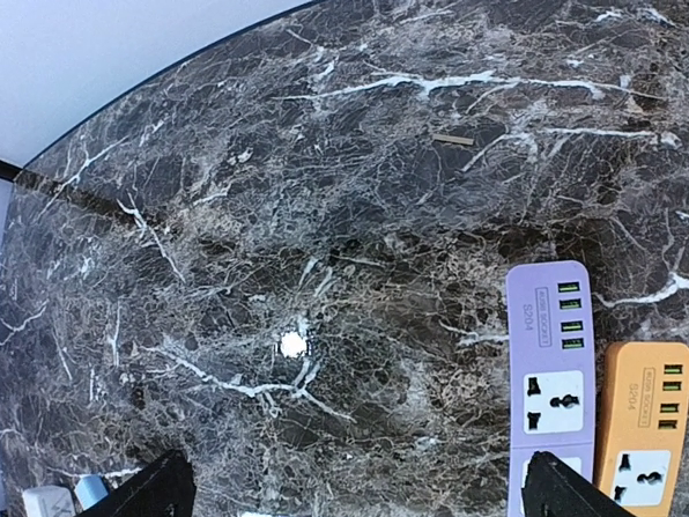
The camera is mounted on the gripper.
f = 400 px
1. is the purple power strip at (548, 294) farther from the camera than the marble or closer? one word please
closer
2. quick one: does the orange power strip at (645, 392) have to move left or right to line up with the gripper?
left
3. Taking the purple power strip at (548, 294) as the fixed target, in which direction, right or left, must the marble travel within the frame?
right
4. If the robot picked up the orange power strip at (645, 392) and set it down at the marble, would the object move farther from the camera or closer to the camera?
farther
5. Which vertical direction in the frame gets the orange power strip at (645, 392) over to the marble?
up
